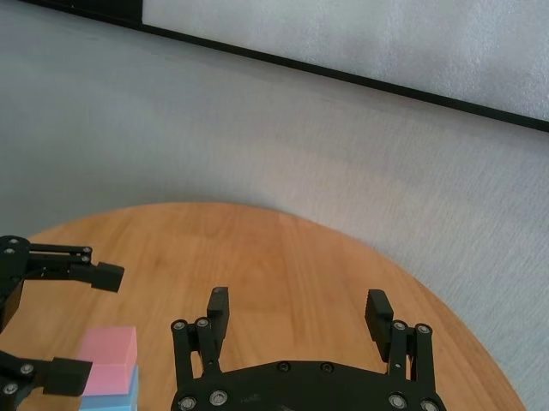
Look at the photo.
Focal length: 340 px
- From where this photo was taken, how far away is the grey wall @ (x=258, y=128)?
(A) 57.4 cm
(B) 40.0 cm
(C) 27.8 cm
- (A)
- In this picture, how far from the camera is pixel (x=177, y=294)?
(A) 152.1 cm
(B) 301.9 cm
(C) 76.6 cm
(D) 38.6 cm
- (D)
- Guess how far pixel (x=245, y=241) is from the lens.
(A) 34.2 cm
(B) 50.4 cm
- (B)
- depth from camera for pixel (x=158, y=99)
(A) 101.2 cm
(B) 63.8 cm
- (B)
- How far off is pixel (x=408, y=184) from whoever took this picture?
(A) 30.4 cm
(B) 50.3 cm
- (B)
